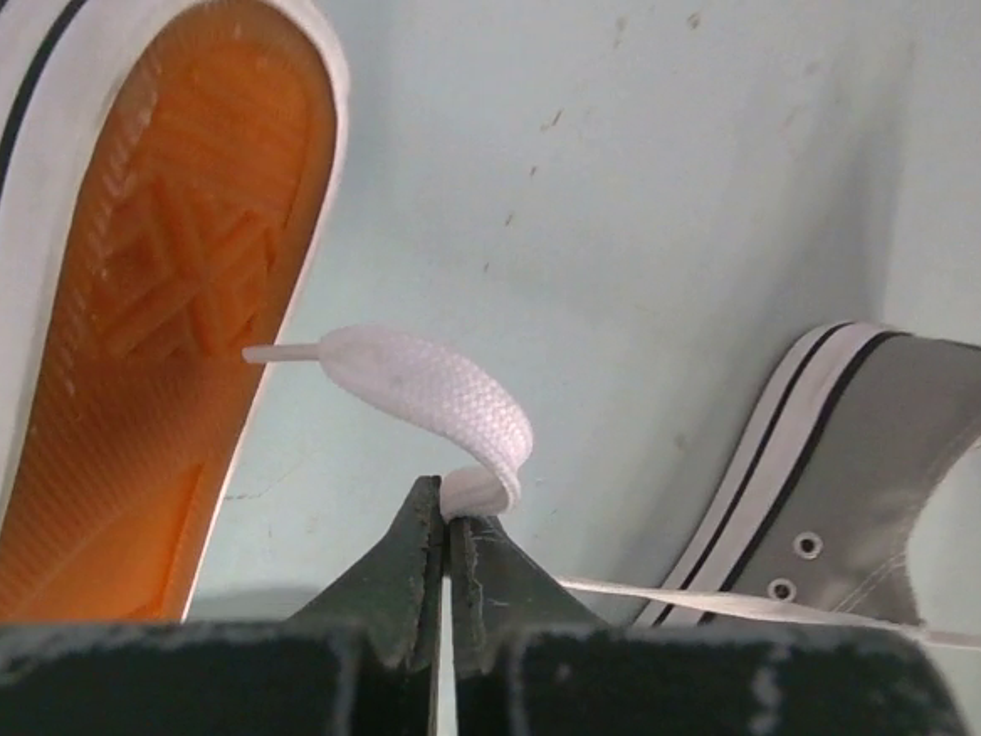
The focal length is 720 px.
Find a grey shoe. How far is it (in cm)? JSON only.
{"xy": [882, 402], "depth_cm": 22.8}
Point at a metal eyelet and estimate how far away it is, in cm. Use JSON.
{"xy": [808, 545], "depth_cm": 23.4}
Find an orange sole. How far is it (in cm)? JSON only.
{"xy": [210, 167], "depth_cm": 11.4}
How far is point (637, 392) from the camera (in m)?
0.242
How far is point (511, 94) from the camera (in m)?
0.196
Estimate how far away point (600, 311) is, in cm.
22.7
